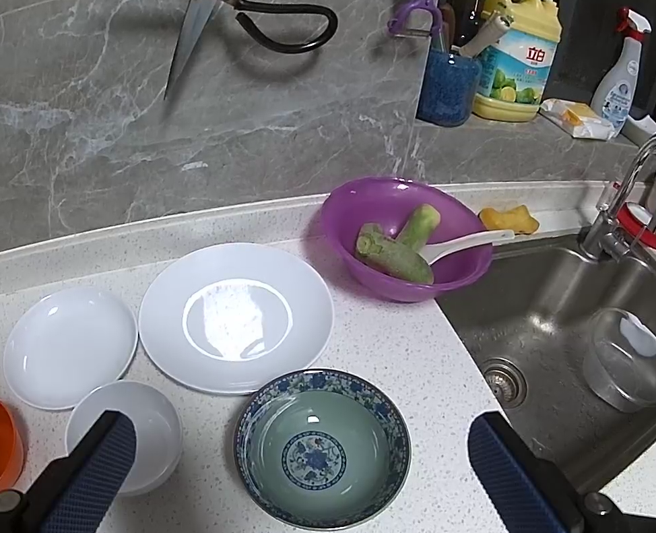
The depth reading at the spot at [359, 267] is 44.6 cm.
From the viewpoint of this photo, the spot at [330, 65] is 42.0 cm away.
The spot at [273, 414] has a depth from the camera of 36.2 cm.
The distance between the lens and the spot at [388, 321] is 47.6 cm.
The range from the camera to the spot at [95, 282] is 45.8 cm.
